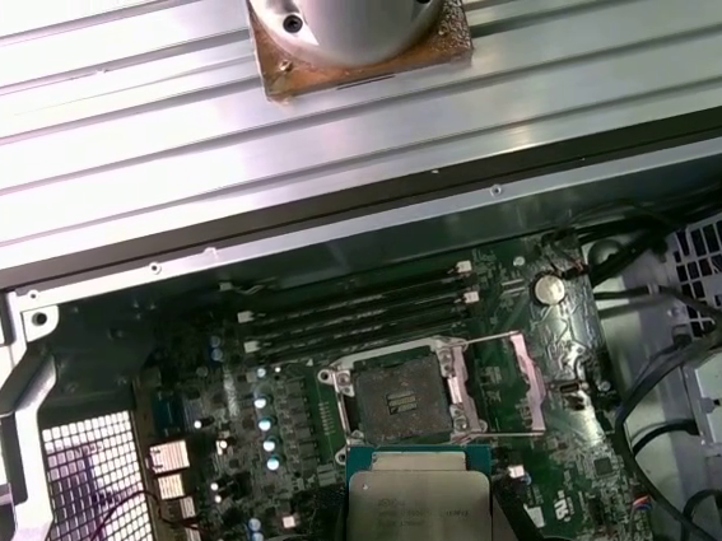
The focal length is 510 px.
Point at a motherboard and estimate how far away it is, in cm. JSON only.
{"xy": [474, 346], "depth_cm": 34.1}
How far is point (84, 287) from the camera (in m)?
0.20
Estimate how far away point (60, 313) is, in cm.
20.2
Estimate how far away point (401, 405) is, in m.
0.34
